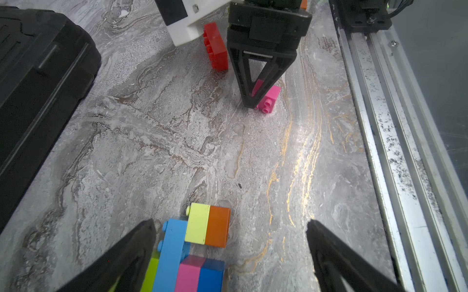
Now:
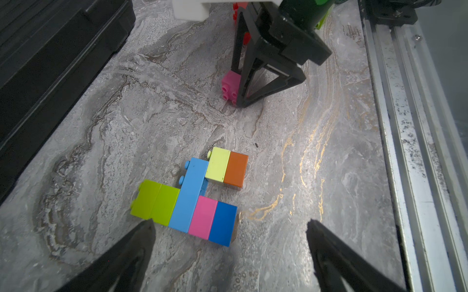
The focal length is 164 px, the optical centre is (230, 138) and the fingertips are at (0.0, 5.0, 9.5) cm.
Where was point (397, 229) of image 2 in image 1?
[393, 262]
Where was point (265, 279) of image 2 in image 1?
out of view
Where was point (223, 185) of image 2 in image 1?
[206, 245]
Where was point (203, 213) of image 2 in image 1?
[185, 283]
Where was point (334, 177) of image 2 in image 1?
[323, 211]
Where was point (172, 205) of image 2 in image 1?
[151, 280]
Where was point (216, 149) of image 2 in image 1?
[195, 204]
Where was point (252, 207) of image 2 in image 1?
[241, 258]
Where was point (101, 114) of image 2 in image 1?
[72, 171]
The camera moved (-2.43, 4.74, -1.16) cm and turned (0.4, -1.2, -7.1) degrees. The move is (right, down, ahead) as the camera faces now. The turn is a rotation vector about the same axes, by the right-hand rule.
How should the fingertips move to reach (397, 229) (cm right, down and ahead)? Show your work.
Same point in image 1: (393, 262)
Lens distortion: small
Without the rotation = (393, 262) rotated by (-0.4, 1.2, 7.1) degrees = (384, 286)
Shift in y = 286 - 229 = 57 px
Pixels from centre = 286 - 138 = 148 px
Depth = (focal length · move down - pixels from centre · move ahead) / shift = (164 · 4.74 - 148 · (-1.16)) / 57 = (777.36 - (-171.68)) / 57 = 949.04 / 57 = 16.6 cm
Right of the camera ≈ 17.0 cm
Down from the camera ≈ 8.7 cm
Offset = (right, down, depth) - fingertips = (17.0, 8.7, 16.6) - (0.0, 5.0, 9.5) = (17.0, 3.7, 7.1) cm
Is that point where the fingertips would close? no
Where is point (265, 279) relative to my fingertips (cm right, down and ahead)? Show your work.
Same point in image 1: out of view, so can't triangulate
Depth ≈ 15.9 cm
Right of the camera ≈ 3.4 cm
Down from the camera ≈ 12.9 cm
Offset = (right, down, depth) - fingertips = (3.4, 12.9, 15.9) - (0.0, 5.0, 9.5) = (3.4, 7.9, 6.4) cm
Is that point where the fingertips would close? no
